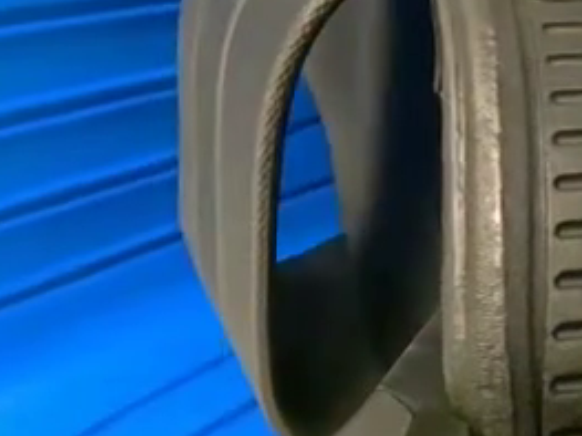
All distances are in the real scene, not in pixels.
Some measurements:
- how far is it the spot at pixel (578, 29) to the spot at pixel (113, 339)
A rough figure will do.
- Estimated: 24 centimeters.
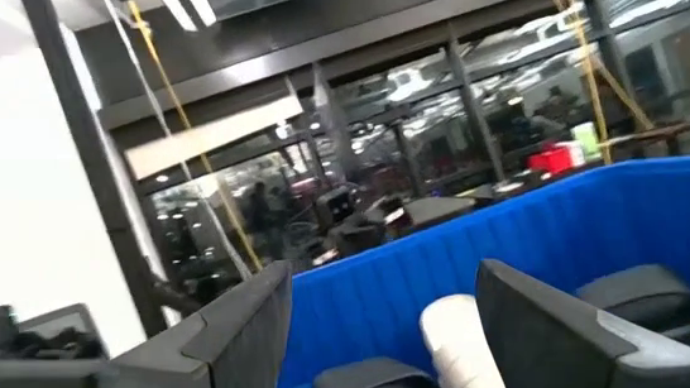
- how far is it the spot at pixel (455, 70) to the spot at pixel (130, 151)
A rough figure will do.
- Estimated: 292 centimeters.
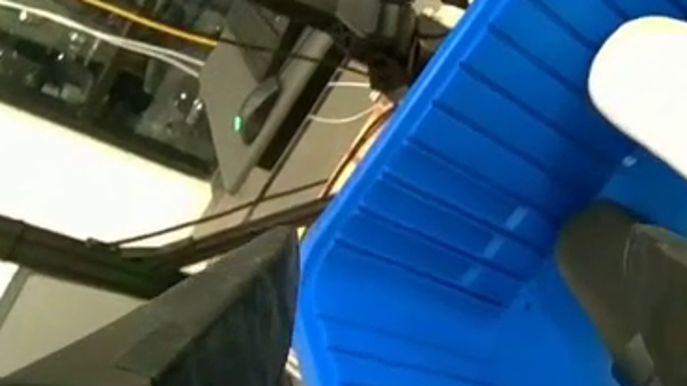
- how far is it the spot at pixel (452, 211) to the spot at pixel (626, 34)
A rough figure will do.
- Estimated: 18 centimeters.
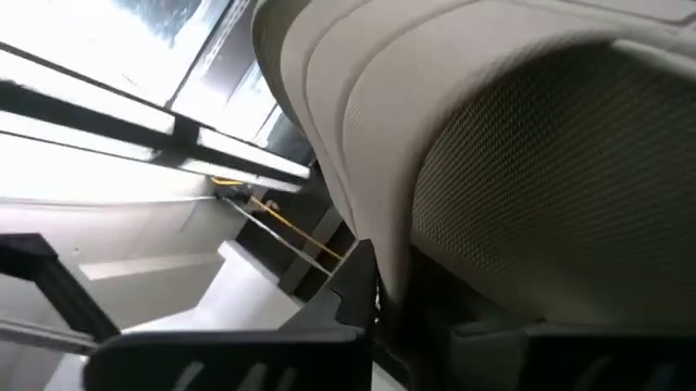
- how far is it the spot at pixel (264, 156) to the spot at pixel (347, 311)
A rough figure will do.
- Estimated: 183 centimeters.
